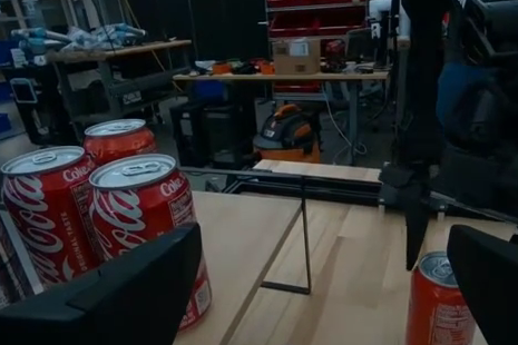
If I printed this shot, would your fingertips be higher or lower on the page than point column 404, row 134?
lower
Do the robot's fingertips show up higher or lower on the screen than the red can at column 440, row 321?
higher
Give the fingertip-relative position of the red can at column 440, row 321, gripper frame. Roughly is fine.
right by 5 inches, down by 7 inches, forward by 7 inches
